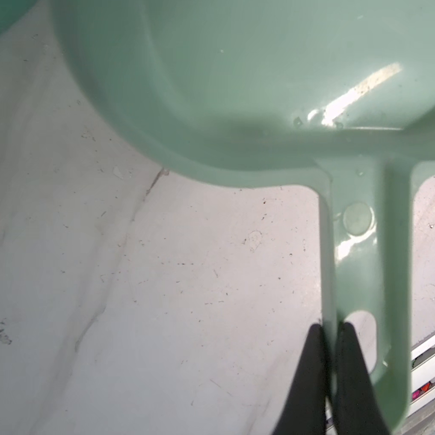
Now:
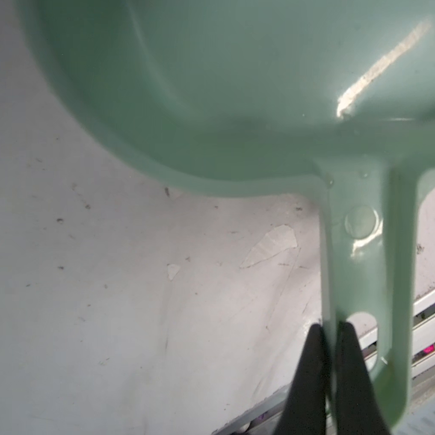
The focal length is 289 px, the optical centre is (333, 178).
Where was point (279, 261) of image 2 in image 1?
hidden
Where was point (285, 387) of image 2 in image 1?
hidden
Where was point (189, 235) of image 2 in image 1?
hidden
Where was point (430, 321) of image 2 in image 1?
out of view
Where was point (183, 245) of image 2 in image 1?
hidden
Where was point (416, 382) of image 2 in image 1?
out of view
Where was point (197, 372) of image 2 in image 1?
hidden
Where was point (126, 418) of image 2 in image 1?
[260, 396]
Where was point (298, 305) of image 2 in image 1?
hidden
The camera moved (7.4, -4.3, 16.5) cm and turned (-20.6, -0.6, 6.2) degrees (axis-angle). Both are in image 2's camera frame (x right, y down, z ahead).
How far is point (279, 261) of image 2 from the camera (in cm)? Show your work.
Same point in image 1: hidden, so can't triangulate
Depth ≈ 13.5 cm
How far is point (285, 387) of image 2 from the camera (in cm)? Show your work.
Same point in image 1: hidden, so can't triangulate
Depth ≈ 18.0 cm
